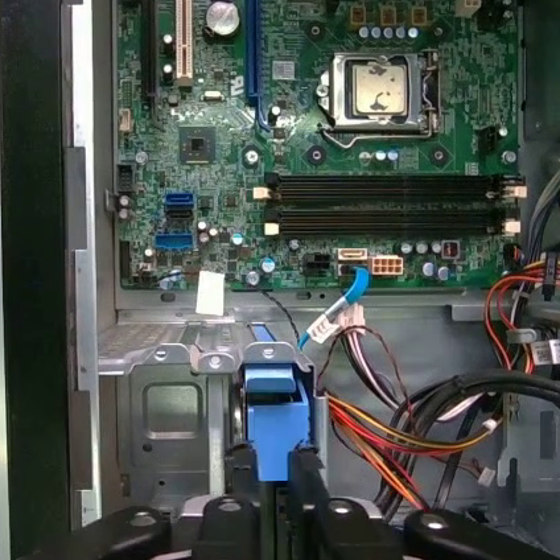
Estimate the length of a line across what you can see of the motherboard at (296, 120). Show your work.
Real size: about 24.3 cm
Edges: (118, 120), (517, 120)
Size in pixels = 517 - 118 = 399 px
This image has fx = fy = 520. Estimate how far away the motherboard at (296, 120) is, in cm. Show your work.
Depth = focal length * real size / size in pixels = 520 * 24.3 / 399 = 31.7 cm
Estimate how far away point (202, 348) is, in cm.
18.9
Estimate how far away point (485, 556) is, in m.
0.097
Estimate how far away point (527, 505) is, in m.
0.318
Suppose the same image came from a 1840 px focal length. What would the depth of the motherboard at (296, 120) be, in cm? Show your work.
Depth = focal length * real size / size in pixels = 1840 * 24.3 / 399 = 112.1 cm
